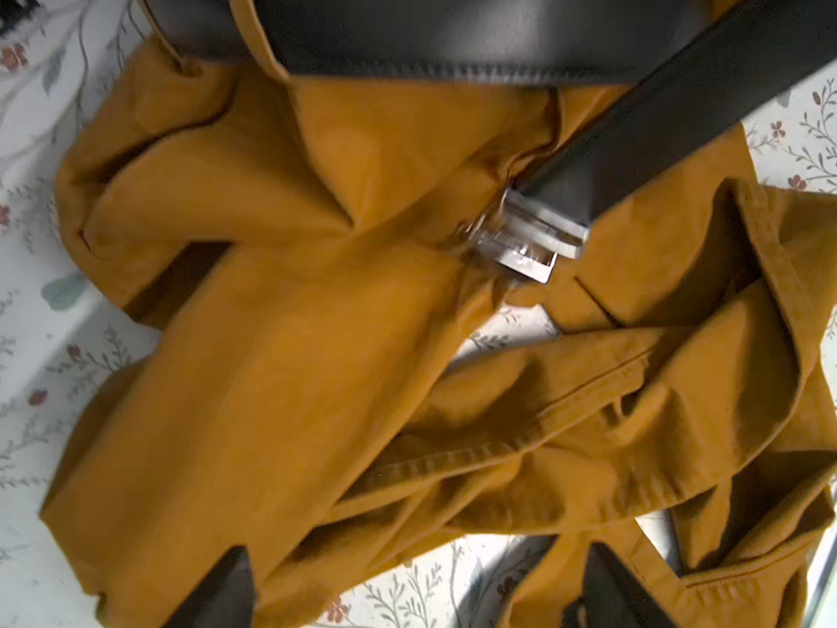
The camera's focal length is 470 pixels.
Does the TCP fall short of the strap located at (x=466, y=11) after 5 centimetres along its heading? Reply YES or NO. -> YES
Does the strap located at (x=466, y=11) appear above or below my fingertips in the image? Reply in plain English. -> In the image, the strap located at (x=466, y=11) is above the fingertips.
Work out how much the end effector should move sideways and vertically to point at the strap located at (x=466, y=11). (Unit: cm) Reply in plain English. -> 1.4 centimetres to the right and 9.7 centimetres up to line up with the strap located at (x=466, y=11).
